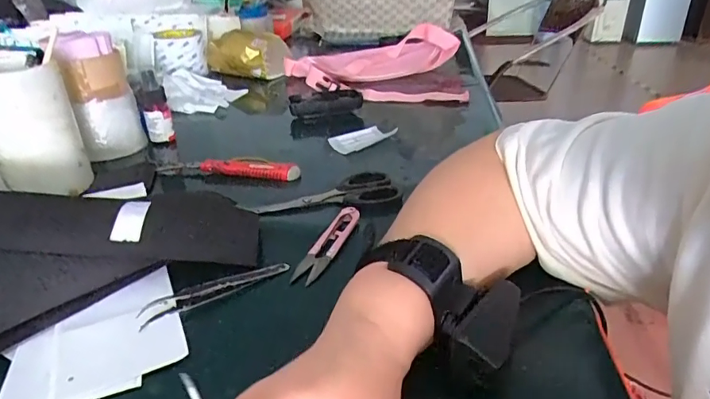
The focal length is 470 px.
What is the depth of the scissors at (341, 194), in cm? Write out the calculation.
Opposite edges: (236, 204), (399, 189)
Real span across the view ≈ 16.5 cm
Span in pixels = √((399 − 236)² + (204 − 189)²) = 164 px
Depth = focal length × real span ÷ span in pixels = 470 × 16.5 ÷ 164 = 47.3 cm
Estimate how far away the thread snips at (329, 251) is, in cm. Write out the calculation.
Opposite edges: (353, 207), (292, 283)
Real span across the view ≈ 8.2 cm
Span in pixels = √((353 − 292)² + (283 − 207)²) = 97 px
Depth = focal length × real span ÷ span in pixels = 470 × 8.2 ÷ 97 = 39.7 cm
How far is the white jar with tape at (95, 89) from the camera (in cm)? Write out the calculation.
Opposite edges: (78, 31), (123, 157)
Real span across the view ≈ 16.0 cm
Span in pixels = √((123 − 78)² + (157 − 31)²) = 134 px
Depth = focal length × real span ÷ span in pixels = 470 × 16.0 ÷ 134 = 56.1 cm
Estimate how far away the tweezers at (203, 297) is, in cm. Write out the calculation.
Opposite edges: (139, 324), (287, 263)
Real span across the view ≈ 11.9 cm
Span in pixels = √((287 − 139)² + (324 − 263)²) = 160 px
Depth = focal length × real span ÷ span in pixels = 470 × 11.9 ÷ 160 = 35.0 cm
